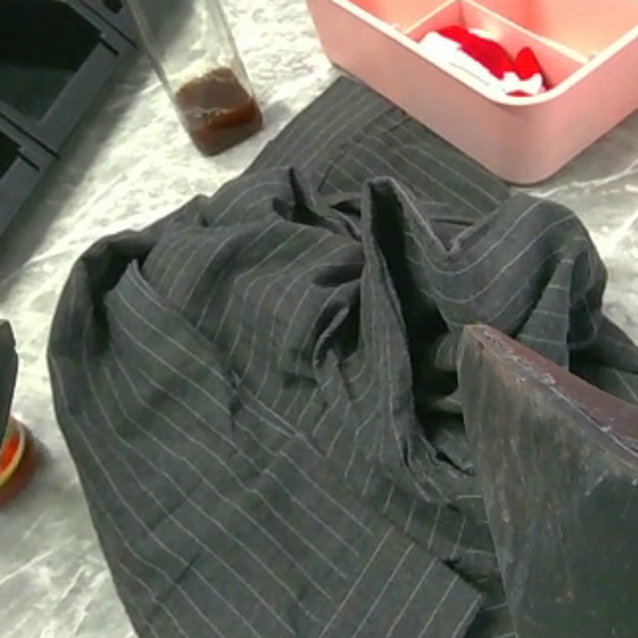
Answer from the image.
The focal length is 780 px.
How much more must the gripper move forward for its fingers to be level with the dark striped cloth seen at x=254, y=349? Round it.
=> 15 cm
